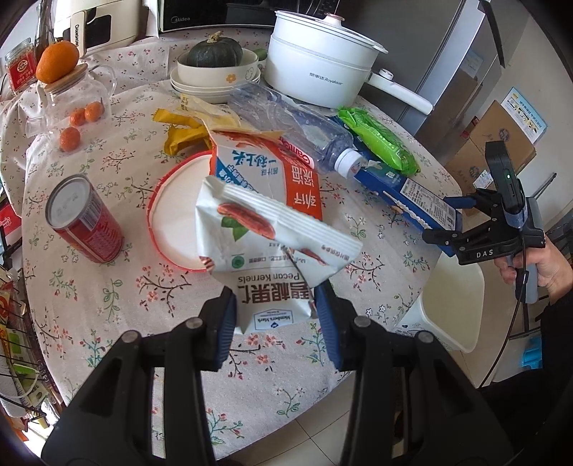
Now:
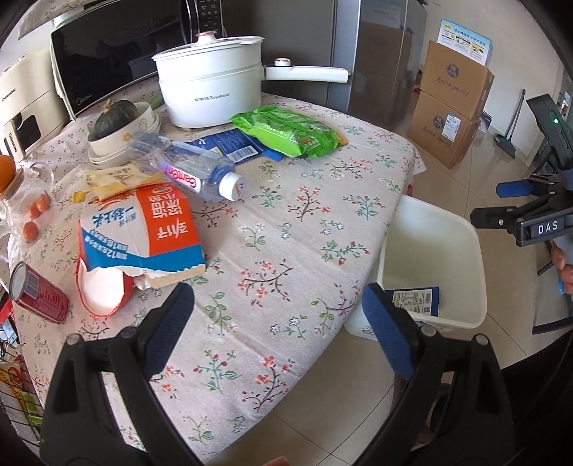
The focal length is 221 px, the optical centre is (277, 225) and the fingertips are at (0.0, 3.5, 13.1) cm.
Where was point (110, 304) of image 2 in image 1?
[196, 257]
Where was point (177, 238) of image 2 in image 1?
[308, 209]
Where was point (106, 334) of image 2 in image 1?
[183, 292]
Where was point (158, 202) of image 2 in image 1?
[296, 166]
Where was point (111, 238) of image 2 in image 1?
[250, 184]
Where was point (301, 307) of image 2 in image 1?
[388, 298]
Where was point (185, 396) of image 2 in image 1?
[283, 368]
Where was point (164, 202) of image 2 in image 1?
[301, 169]
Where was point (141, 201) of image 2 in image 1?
[280, 158]
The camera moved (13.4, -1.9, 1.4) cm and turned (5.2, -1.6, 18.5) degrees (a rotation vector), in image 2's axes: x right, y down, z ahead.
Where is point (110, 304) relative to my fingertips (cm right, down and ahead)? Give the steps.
Match in image 1: (196, 257)
Lens distortion: too large to triangulate
Depth ≈ 17.3 cm
Right of the camera ≈ -17.7 cm
Down from the camera ≈ 8.4 cm
From the fingertips = (right, down, depth) - fingertips = (-17.7, 8.4, 17.3) - (0.0, 3.5, 13.1) = (-17.7, 4.9, 4.2) cm
Between the fingers? no
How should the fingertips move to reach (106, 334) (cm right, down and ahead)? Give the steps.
Match in image 1: (183, 292)
Lens distortion: too large to triangulate
Depth ≈ 16.4 cm
Right of the camera ≈ -18.7 cm
Down from the camera ≈ 11.9 cm
From the fingertips = (right, down, depth) - fingertips = (-18.7, 11.9, 16.4) - (0.0, 3.5, 13.1) = (-18.7, 8.4, 3.3) cm
Between the fingers? no
